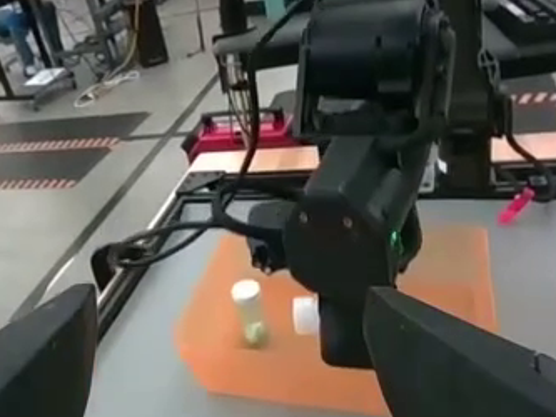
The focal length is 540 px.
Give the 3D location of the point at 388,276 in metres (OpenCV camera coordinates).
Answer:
(0.052, 0.033, 0.277)

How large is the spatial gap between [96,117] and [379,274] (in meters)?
3.697

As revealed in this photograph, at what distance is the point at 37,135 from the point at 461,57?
11.680 ft

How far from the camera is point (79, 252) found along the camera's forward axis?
2266mm

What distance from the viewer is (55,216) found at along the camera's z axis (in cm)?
257.4

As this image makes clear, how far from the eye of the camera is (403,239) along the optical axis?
373 mm

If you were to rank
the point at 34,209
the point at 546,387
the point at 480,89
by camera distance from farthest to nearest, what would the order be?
the point at 34,209 → the point at 480,89 → the point at 546,387

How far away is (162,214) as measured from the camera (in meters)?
0.738

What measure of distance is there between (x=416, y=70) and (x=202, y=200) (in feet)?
1.677

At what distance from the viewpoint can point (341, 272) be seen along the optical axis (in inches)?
11.23

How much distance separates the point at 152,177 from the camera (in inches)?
108.57

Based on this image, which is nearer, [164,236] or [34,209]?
[164,236]

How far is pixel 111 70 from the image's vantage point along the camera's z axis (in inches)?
173.34

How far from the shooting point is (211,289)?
0.524 meters

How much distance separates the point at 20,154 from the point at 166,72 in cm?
140.2

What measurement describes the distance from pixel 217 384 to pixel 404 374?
402 millimetres

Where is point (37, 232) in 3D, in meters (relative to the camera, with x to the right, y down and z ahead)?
(-1.166, 0.117, 2.476)

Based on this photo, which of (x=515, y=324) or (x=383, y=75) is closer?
(x=383, y=75)

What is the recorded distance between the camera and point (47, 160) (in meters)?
3.177

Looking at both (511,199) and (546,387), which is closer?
(546,387)

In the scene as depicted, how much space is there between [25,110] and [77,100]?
432 millimetres

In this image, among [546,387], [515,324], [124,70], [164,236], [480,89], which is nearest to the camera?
[546,387]

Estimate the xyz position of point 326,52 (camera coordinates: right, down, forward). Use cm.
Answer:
(2.5, -8.4, 29.9)
